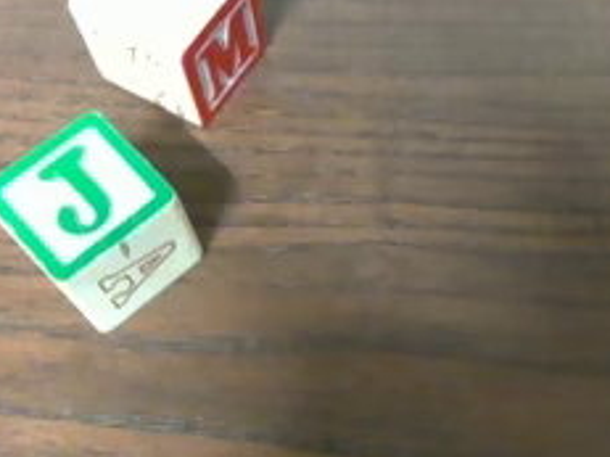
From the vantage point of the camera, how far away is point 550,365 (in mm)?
193

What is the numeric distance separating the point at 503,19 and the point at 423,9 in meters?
0.022

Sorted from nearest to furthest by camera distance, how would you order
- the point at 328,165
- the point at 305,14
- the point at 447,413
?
the point at 447,413 → the point at 328,165 → the point at 305,14

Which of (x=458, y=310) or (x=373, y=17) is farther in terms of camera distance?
(x=373, y=17)

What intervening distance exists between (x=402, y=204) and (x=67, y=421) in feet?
0.299

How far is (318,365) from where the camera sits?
19.7 cm

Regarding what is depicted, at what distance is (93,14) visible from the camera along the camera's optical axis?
8.09 inches

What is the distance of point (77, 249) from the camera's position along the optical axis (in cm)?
17.9

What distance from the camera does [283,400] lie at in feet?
0.637

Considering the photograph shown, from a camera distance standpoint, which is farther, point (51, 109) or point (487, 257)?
point (51, 109)

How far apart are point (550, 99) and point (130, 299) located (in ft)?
0.386

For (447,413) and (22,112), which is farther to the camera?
(22,112)

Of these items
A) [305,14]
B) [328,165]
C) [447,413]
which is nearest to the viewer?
[447,413]

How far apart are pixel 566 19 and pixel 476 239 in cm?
7.4

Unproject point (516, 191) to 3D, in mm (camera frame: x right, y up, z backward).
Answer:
(54, 10, -213)

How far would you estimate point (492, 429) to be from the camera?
0.187 meters

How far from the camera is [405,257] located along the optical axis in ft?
0.681

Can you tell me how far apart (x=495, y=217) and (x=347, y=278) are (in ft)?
0.131

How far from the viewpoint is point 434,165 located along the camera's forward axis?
0.218m

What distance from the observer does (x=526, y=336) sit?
19.6 cm

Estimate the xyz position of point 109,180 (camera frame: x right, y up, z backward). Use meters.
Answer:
(-0.038, 0.009, -0.184)

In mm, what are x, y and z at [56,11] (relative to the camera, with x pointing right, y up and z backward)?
(-63, 56, -246)
